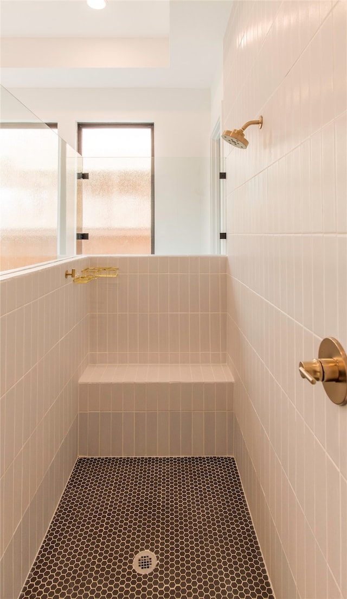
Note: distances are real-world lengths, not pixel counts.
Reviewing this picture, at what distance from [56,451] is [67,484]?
0.28 meters

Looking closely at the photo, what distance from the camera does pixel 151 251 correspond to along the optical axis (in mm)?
2656

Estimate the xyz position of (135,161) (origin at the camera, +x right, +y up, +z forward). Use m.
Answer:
(-0.24, 0.89, 2.69)

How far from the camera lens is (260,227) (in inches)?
62.4

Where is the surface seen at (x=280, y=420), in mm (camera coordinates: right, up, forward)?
(333, -377, 1297)

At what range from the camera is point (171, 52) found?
10.0 feet

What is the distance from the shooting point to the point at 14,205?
5.32 feet

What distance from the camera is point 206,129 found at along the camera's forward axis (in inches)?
154

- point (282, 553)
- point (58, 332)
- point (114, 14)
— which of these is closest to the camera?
point (282, 553)

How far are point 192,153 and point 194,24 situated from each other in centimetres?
145

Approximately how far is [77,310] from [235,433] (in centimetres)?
109

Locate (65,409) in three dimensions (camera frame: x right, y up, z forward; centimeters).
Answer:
(-52, -53, 202)

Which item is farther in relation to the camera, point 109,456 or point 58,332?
point 109,456

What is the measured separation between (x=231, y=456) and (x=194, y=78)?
10.0 feet

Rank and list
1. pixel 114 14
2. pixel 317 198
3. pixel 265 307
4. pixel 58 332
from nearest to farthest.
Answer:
pixel 317 198 → pixel 265 307 → pixel 58 332 → pixel 114 14

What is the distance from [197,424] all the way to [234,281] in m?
0.82

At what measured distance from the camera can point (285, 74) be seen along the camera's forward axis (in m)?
1.20

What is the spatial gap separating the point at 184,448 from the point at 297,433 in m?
1.30

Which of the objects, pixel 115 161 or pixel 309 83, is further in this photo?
pixel 115 161

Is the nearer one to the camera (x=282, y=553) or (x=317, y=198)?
(x=317, y=198)

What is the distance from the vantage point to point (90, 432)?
2295mm

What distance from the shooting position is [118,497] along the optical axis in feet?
6.22

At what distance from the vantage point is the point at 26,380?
1.43 m
